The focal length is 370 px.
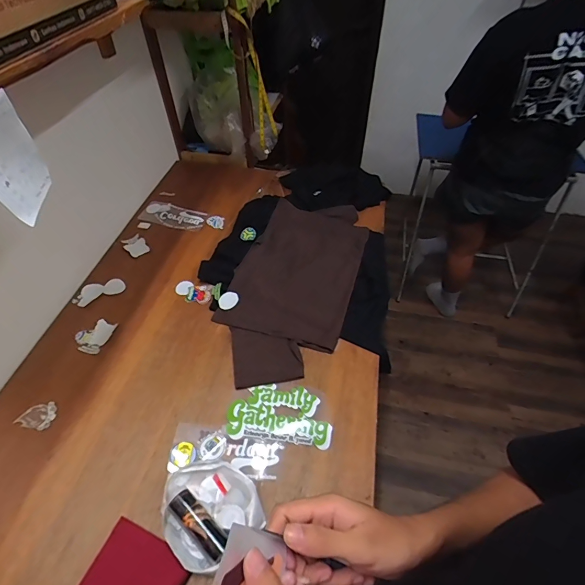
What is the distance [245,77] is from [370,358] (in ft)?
3.571

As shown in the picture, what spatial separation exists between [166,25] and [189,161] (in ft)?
1.529

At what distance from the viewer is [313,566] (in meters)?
0.289

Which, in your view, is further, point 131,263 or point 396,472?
point 396,472

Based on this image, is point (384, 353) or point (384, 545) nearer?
point (384, 545)

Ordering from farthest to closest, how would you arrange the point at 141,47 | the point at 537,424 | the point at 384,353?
the point at 537,424
the point at 141,47
the point at 384,353

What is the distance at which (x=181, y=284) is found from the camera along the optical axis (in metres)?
1.112

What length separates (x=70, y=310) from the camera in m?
1.069

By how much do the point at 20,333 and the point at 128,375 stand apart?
347 mm

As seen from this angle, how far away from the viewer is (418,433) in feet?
5.376

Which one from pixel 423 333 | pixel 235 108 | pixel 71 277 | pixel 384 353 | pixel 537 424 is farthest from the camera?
pixel 423 333

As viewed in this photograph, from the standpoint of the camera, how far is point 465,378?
182.7 centimetres

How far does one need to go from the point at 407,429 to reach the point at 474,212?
0.977 m

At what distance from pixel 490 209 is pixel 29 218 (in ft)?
4.943

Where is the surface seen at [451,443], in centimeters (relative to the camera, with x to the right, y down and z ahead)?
(70.0, 66.6, 161.6)

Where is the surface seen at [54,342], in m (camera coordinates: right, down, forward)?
(-0.652, 0.138, 1.004)

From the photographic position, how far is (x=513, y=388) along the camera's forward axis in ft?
6.032

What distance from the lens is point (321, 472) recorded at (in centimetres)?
77.9

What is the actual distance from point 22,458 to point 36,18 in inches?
32.53

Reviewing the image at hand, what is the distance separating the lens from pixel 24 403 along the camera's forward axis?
88.4 cm

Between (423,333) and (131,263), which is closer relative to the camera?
(131,263)

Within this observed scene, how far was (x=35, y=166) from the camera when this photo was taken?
21.86 inches

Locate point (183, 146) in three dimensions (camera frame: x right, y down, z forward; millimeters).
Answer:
(-475, -637, 1596)
